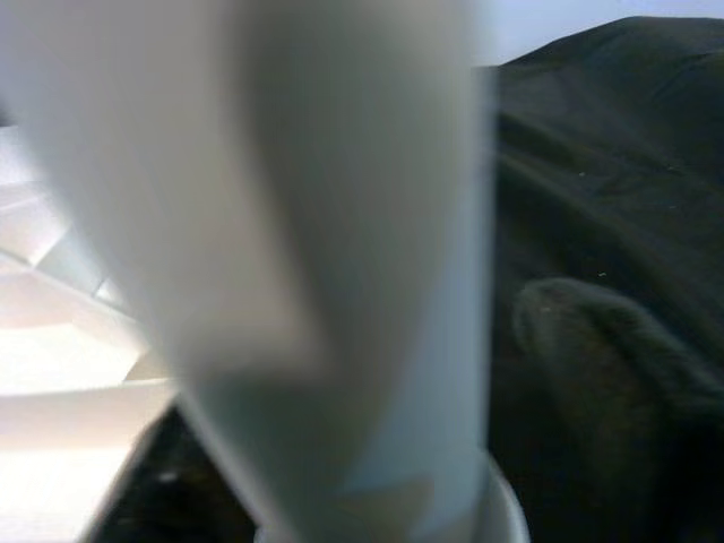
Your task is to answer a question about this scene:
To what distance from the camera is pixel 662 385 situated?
0.063 meters

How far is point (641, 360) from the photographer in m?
0.067

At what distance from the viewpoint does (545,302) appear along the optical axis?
8.9 cm

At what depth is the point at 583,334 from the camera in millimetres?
75

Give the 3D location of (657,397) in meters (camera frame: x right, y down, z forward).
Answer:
(0.041, 0.018, 0.063)

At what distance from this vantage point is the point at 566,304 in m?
0.083

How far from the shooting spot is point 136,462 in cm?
6.2

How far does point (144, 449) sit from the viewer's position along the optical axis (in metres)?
0.065

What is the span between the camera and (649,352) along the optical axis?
67 millimetres

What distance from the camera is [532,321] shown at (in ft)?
0.307
